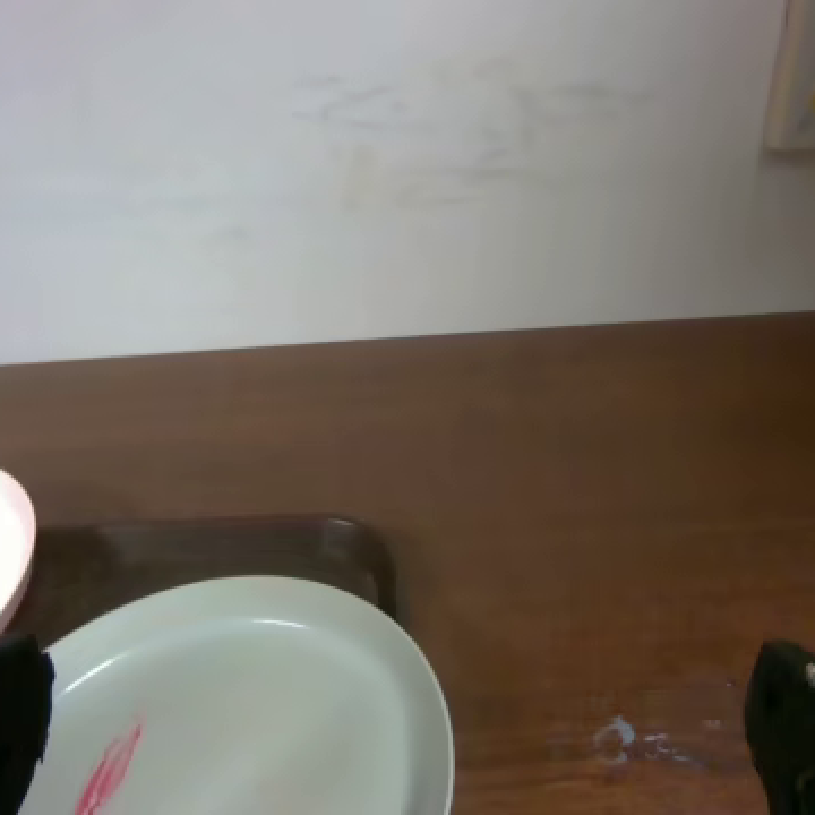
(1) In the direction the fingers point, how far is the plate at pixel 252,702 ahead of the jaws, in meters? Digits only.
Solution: 0.151
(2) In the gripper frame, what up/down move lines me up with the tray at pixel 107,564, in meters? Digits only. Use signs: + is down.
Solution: 0.163
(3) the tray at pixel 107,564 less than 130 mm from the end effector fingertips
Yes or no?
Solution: no
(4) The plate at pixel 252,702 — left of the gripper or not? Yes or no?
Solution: yes
